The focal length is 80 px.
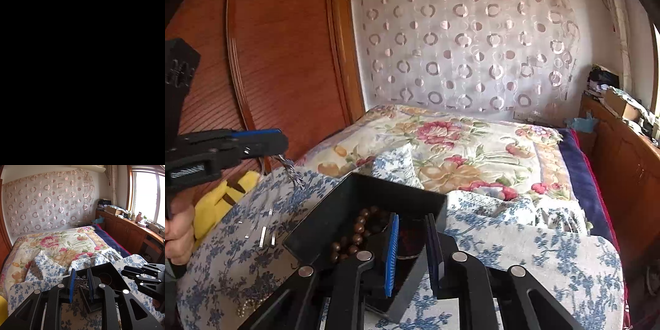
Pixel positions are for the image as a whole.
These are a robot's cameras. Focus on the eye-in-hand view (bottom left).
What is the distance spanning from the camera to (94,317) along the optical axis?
151 millimetres

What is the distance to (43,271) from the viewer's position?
0.512m

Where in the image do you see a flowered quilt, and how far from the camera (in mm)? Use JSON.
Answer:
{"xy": [61, 243], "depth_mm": 952}

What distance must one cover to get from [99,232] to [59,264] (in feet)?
2.841

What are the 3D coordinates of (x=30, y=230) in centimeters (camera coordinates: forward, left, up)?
(161.9, 129.2, 43.6)

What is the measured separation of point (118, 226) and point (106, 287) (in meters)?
1.644

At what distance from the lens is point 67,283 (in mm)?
84

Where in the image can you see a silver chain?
[81,282]

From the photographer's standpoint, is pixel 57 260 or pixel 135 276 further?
pixel 57 260

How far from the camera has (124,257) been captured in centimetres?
77.8

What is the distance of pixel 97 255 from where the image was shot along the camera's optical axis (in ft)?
2.258

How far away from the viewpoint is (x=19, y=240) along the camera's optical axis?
92.1 cm

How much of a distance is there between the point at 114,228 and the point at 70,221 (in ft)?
3.639

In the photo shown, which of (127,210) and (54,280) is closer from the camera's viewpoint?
(54,280)

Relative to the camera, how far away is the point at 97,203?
1922 millimetres

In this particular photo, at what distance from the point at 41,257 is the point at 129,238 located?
1445mm

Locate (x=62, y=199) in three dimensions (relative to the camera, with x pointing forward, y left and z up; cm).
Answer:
(154.7, 46.7, 115.0)

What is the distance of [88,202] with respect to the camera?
5.927 feet

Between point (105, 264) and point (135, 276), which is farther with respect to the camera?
point (105, 264)
